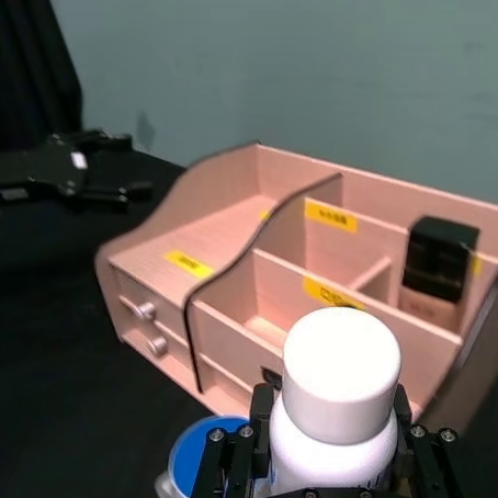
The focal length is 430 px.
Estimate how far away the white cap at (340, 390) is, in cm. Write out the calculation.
Actual size ~ 4.1 cm
Edges: (338, 444), (345, 307)
Size in the image = sqrt((345 - 338)**2 + (444 - 307)**2) = 137 px
Distance = focal length * actual size / size in the image = 430 * 4.1 / 137 = 12.9 cm
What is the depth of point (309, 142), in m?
0.577
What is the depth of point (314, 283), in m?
0.283
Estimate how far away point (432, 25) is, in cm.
41.8
